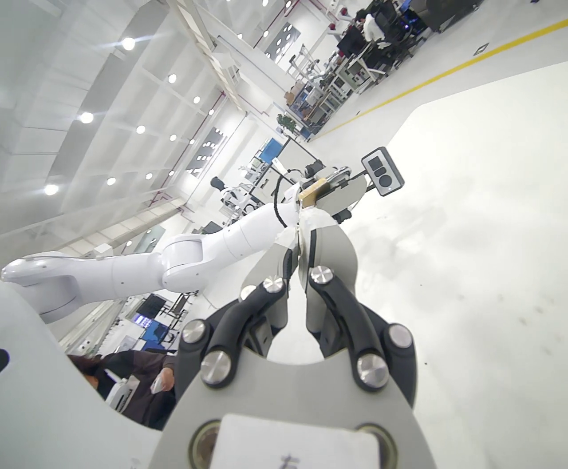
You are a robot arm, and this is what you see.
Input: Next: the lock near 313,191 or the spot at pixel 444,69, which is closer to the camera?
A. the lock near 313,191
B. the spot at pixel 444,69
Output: A. the lock near 313,191
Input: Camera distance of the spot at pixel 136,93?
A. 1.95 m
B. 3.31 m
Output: B. 3.31 m
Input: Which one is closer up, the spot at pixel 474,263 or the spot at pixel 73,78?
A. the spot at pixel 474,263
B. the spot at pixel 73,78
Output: A. the spot at pixel 474,263
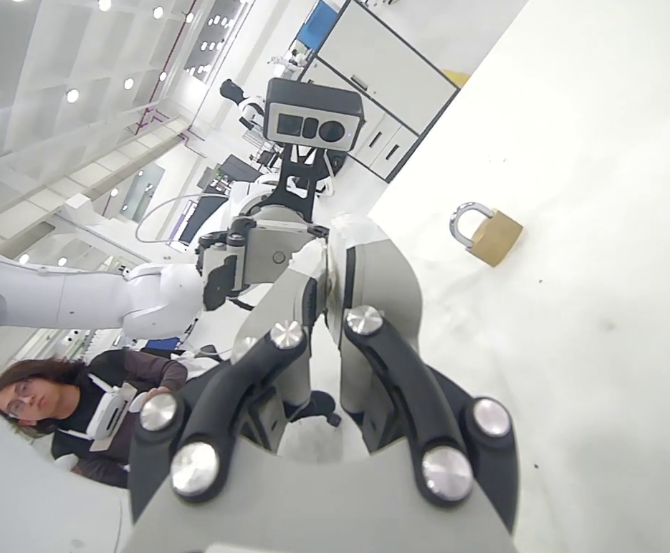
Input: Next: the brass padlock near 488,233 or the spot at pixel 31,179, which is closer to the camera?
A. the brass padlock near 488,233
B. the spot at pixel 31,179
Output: A. the brass padlock near 488,233
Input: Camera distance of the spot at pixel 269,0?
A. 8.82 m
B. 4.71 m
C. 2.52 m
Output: B. 4.71 m
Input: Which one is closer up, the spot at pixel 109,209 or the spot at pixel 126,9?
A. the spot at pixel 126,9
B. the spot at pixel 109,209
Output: A. the spot at pixel 126,9
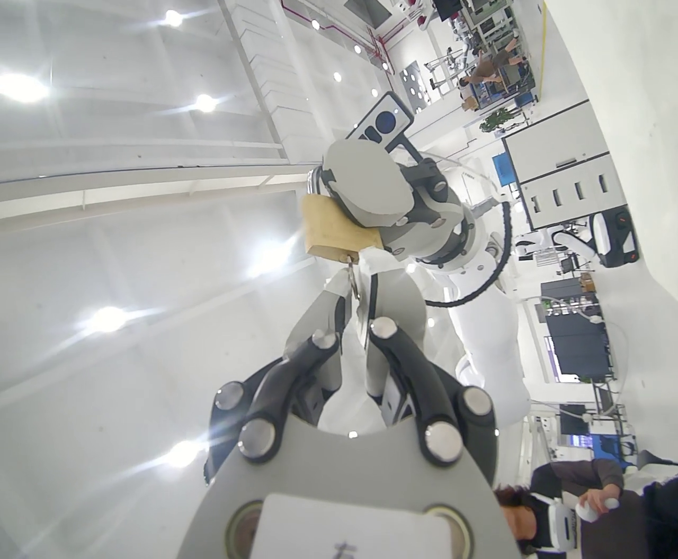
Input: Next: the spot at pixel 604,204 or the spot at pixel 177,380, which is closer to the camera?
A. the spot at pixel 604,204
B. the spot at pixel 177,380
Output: A. the spot at pixel 604,204
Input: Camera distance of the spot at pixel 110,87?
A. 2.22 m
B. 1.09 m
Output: A. 2.22 m
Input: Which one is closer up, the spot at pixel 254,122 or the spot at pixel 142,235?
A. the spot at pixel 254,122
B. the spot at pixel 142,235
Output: B. the spot at pixel 142,235
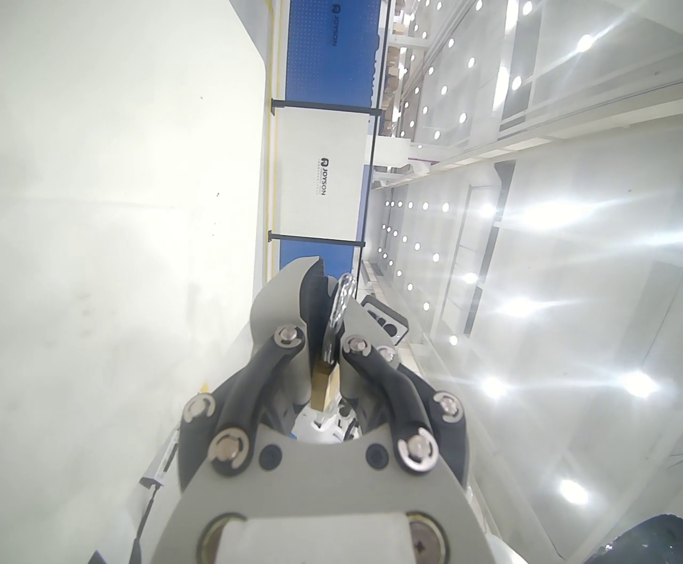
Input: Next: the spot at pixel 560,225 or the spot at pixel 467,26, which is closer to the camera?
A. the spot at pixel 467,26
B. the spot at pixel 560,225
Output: B. the spot at pixel 560,225
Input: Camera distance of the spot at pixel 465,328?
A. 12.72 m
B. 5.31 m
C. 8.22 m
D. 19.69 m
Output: B. 5.31 m
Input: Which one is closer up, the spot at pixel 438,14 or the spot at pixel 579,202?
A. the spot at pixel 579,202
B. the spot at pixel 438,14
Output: A. the spot at pixel 579,202
